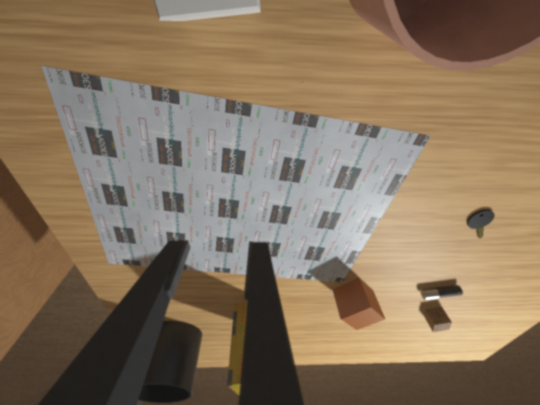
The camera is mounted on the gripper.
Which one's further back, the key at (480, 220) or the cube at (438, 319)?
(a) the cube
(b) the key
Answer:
(a)
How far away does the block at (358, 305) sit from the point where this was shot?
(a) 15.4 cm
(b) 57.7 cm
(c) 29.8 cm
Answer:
(c)
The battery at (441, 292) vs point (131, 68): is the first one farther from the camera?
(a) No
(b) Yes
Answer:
(b)
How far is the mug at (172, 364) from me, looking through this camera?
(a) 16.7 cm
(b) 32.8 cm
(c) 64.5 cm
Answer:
(b)
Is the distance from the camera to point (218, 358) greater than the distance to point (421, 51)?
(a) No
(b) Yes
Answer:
(b)
